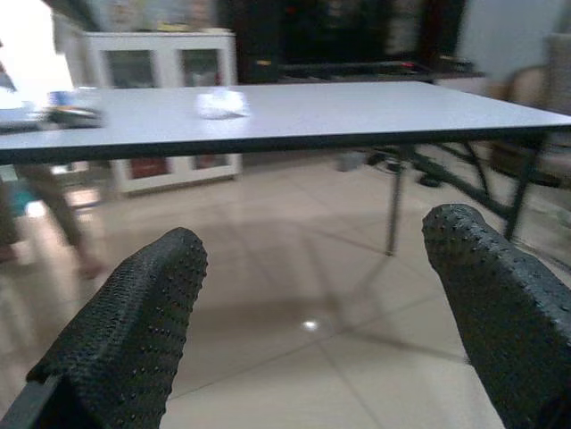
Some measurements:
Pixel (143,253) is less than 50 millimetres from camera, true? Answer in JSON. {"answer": false}
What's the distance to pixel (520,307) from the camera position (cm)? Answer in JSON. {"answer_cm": 6.5}
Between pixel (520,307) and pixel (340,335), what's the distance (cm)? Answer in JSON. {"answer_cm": 106.7}
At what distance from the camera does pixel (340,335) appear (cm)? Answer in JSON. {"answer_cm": 107.0}
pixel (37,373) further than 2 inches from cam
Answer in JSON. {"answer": true}
